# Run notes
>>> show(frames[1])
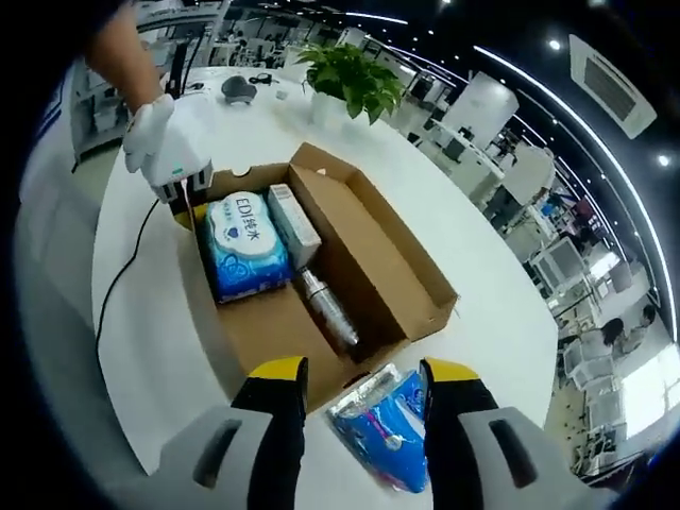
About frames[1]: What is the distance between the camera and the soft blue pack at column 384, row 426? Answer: 17.2 cm.
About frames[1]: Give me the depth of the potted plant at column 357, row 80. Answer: 49.7 cm.
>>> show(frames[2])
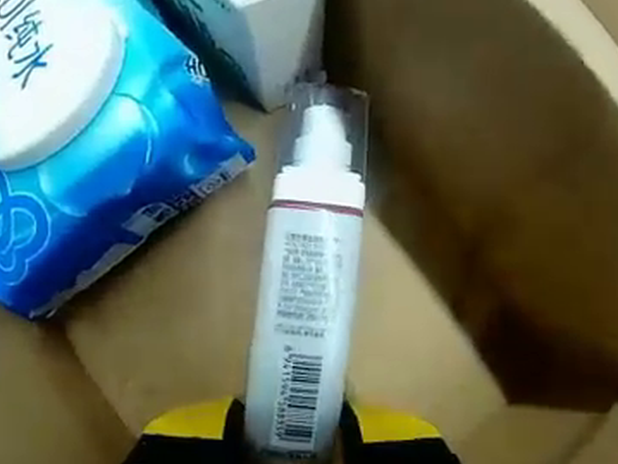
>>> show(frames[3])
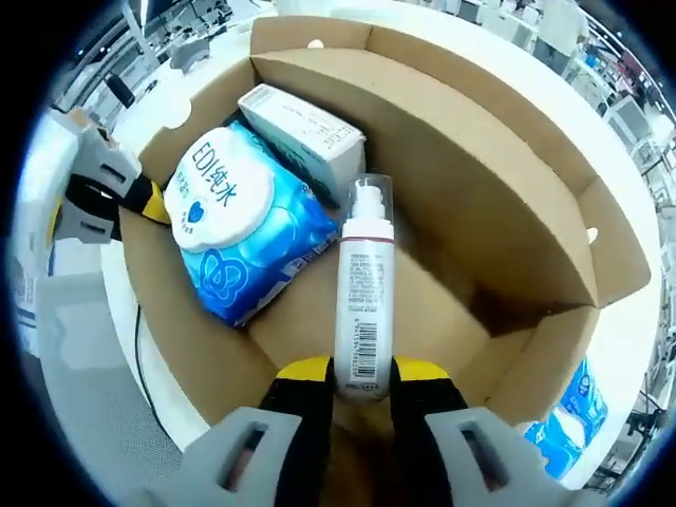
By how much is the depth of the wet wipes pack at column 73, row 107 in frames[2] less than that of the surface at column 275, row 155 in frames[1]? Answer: 38.3 cm.
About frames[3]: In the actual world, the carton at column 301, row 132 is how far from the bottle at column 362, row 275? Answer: 8.6 cm.
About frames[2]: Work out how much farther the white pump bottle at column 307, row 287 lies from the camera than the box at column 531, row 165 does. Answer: 2.7 cm.
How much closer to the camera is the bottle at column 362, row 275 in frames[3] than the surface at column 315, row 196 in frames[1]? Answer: 17.6 cm.
